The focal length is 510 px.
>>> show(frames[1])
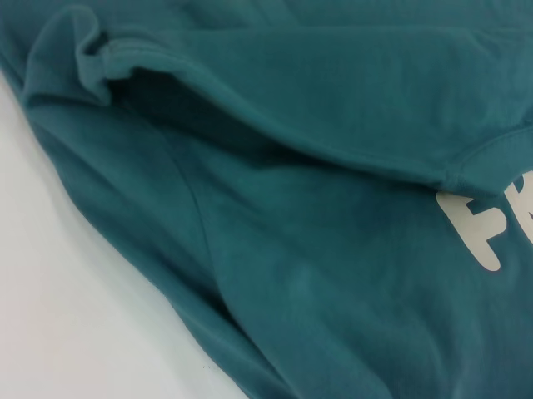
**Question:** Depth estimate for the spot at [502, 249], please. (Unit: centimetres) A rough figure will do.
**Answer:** Depth: 25 centimeters.

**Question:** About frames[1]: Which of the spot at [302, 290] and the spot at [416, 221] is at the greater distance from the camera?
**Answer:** Probably the spot at [416, 221].

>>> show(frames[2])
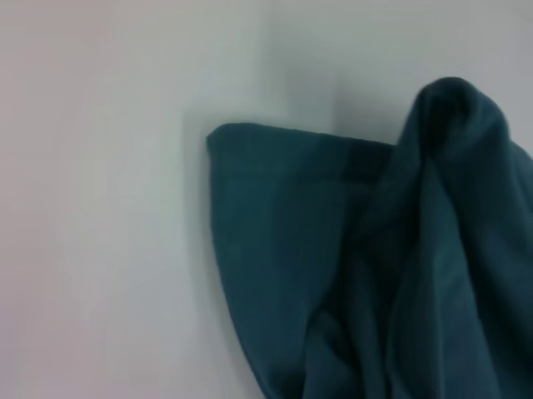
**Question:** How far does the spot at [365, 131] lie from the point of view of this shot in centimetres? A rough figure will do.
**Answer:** Somewhere near 26 centimeters.

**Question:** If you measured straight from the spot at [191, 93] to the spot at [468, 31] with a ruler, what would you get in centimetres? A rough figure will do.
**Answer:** I'd say 21 centimeters.

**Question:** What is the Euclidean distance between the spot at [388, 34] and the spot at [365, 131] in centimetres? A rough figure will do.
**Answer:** Straight line: 7 centimeters.

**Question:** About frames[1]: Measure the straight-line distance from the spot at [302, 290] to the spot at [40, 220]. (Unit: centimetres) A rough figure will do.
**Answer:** Around 10 centimeters, point to point.

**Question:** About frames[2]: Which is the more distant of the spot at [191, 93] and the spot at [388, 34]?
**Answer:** The spot at [388, 34] is the more distant one.

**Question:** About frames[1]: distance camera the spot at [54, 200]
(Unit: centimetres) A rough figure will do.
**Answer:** Depth: 20 centimeters.

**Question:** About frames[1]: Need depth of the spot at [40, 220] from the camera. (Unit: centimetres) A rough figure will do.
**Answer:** It's roughly 19 centimeters from the lens.

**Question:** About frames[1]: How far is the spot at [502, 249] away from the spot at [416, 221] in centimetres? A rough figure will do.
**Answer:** That's roughly 5 centimeters.

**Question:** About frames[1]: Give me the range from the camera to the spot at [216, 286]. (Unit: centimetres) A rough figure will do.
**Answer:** Approximately 19 centimeters.

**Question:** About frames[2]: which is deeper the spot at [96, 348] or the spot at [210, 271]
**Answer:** The spot at [210, 271] is further away.

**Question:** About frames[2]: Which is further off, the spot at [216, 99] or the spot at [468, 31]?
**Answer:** My answer is the spot at [468, 31].

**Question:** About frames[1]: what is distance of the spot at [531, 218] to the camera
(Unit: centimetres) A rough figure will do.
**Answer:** Maybe 26 centimeters.

